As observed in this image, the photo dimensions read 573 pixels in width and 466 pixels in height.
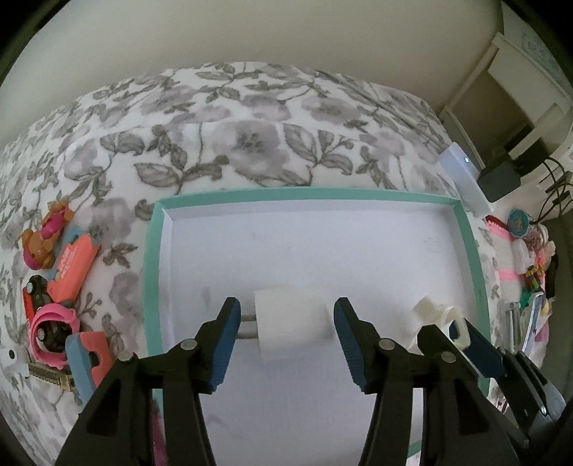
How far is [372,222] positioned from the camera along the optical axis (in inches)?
7.21

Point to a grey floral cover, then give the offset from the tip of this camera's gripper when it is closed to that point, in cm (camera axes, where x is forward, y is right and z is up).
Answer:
[250, 136], offset (5.7, -3.3, 13.8)

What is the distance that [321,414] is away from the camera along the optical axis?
0.128m

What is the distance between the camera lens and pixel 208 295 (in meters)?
0.144

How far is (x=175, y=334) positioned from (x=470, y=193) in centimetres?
37.7

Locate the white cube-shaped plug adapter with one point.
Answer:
(292, 322)

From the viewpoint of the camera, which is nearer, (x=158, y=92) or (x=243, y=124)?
(x=243, y=124)

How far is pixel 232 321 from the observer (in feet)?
0.336

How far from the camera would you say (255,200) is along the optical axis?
6.06 inches

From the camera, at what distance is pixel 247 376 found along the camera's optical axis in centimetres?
13.1

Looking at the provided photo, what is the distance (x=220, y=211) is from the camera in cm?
15.8

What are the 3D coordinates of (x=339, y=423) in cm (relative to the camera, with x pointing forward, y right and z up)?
(12.6, 4.2, -13.7)

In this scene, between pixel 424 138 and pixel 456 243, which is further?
pixel 424 138

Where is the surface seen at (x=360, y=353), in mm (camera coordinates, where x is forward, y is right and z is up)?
(74, 29, -41)

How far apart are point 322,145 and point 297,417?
237mm

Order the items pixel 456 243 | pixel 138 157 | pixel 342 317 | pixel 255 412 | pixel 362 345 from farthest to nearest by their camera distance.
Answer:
pixel 456 243
pixel 138 157
pixel 255 412
pixel 342 317
pixel 362 345

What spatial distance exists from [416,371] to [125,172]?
0.258 metres

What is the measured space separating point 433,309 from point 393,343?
0.090 m

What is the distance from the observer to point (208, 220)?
16.0 centimetres
